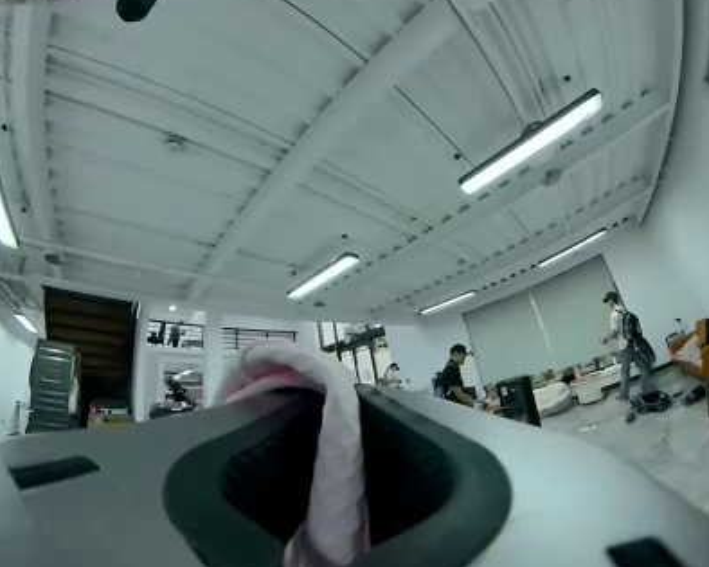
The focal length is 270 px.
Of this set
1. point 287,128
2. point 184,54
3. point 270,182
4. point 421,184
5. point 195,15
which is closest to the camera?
point 195,15

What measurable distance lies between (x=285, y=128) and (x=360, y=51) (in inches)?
27.24

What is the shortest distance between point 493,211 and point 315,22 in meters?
2.346

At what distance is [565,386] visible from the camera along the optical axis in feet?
14.495

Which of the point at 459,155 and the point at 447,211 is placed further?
the point at 447,211

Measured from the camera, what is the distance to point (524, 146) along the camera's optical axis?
1.573 m

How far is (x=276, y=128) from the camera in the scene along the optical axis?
1.576 m

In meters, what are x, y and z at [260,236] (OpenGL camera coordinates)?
(-0.995, 0.483, -2.746)

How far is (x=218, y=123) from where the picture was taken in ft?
4.720

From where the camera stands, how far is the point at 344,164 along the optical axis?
78.90 inches

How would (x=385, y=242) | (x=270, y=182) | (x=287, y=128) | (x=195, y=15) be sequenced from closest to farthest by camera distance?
(x=195, y=15), (x=287, y=128), (x=270, y=182), (x=385, y=242)

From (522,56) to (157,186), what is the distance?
281.6 centimetres

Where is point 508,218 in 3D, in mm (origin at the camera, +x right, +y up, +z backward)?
(2002, 804, -3225)

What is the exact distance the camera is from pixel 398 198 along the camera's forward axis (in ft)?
8.288

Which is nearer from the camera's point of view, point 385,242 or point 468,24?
point 468,24

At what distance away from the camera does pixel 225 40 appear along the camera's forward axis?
0.979m

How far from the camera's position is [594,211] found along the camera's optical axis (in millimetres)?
3227

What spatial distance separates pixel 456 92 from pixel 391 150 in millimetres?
630

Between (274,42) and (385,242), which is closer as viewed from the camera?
(274,42)

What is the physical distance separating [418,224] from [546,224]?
2.222 metres

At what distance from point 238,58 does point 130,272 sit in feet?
10.110

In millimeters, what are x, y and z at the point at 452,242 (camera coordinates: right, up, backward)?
(1339, 548, -3584)

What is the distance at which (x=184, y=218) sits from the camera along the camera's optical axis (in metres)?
2.231
